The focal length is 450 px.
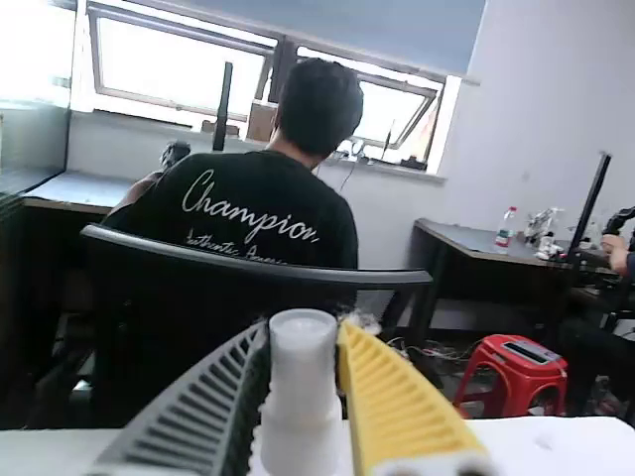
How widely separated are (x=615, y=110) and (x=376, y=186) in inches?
56.44

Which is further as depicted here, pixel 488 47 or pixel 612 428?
pixel 488 47

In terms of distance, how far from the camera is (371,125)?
228.2 centimetres

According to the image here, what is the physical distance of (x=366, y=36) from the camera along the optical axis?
82.16 inches

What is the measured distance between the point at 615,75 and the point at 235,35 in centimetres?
203.6

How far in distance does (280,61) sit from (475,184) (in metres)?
1.203

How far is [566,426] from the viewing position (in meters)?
0.595

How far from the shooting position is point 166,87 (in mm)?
2034

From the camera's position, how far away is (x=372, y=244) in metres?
2.353

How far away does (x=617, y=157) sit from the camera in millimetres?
2541

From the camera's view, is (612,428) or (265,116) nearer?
(612,428)

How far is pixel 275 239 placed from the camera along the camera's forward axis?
75.9 centimetres

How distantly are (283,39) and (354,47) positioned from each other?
1.091 ft

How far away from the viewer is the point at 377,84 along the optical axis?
7.321ft

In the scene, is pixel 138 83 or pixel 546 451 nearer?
pixel 546 451

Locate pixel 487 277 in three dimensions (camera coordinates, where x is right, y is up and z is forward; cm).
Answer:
(87.4, -21.1, 223.0)

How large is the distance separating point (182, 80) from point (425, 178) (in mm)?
1281

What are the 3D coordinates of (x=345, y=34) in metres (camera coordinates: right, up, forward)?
(0.158, 0.921, 2.066)

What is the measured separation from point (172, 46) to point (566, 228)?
7.458ft

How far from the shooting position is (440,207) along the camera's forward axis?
2.395m

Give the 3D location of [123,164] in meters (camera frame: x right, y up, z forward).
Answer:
(-0.816, 0.306, 1.954)
